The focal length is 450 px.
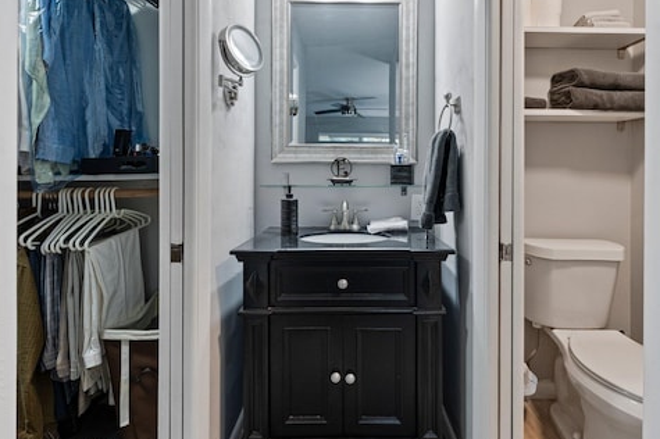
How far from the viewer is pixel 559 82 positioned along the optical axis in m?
2.06

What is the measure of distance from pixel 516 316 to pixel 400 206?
3.48 feet

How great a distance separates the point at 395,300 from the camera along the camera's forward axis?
5.66 ft

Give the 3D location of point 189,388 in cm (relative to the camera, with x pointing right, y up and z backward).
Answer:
(-42, -50, -138)

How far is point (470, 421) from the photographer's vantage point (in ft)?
5.26

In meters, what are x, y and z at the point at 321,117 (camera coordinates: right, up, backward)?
(-0.04, 0.54, -2.34)

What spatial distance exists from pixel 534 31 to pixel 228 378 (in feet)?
6.63

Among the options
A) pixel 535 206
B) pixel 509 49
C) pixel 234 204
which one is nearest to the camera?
pixel 509 49

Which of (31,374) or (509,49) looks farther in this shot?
(31,374)

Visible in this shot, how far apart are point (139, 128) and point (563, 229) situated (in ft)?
6.92

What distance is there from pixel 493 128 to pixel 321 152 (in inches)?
44.7

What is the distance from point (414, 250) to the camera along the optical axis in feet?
5.59

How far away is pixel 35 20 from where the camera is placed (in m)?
1.67

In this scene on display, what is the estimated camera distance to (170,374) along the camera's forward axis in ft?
4.53

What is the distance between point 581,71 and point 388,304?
1.38m

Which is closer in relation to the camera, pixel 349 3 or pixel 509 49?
pixel 509 49

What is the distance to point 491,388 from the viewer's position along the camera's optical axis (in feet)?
4.57

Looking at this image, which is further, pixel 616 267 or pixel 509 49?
pixel 616 267

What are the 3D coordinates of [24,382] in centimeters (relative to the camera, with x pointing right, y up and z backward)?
(-108, -58, -167)

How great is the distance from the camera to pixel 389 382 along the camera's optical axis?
1739 mm

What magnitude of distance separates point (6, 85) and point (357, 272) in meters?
1.31

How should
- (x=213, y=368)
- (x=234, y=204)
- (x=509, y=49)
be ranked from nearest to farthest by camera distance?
(x=509, y=49) → (x=213, y=368) → (x=234, y=204)

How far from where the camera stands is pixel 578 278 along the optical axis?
2010 mm
